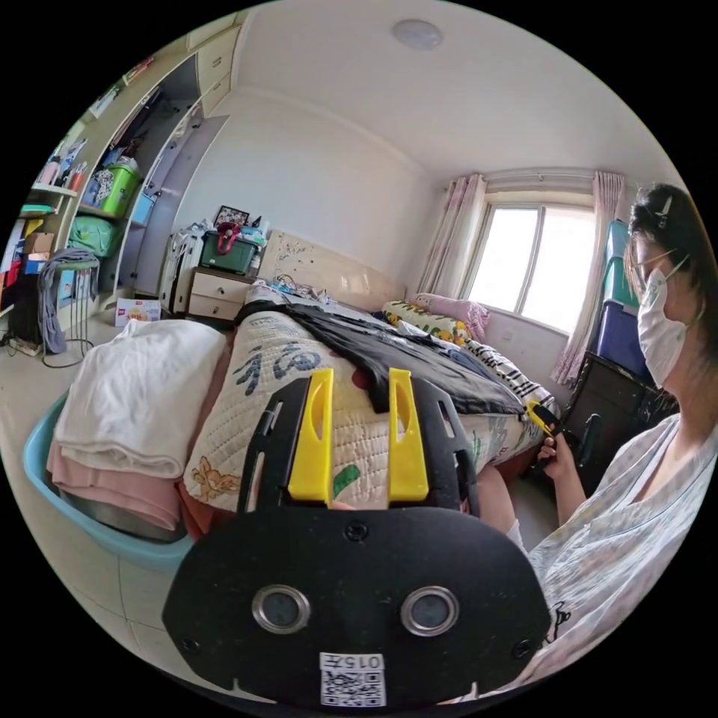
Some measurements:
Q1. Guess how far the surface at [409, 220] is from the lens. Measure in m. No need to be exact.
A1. around 2.92 m

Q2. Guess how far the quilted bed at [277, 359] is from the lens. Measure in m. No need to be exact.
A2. around 0.25 m

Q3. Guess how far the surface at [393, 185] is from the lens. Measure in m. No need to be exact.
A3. around 2.52 m

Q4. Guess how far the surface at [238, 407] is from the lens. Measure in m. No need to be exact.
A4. around 0.19 m

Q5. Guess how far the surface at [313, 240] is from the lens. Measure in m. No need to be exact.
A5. around 2.47 m

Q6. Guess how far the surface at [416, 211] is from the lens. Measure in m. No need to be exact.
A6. around 2.89 m

